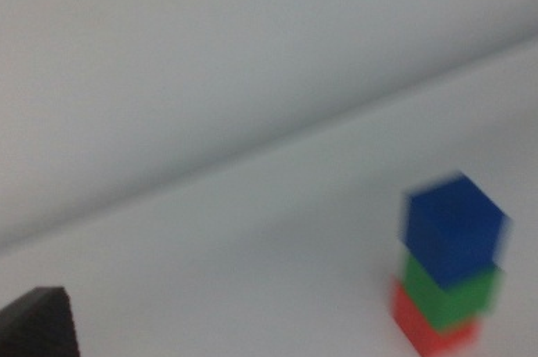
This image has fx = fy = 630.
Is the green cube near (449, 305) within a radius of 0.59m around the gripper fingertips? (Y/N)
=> Y
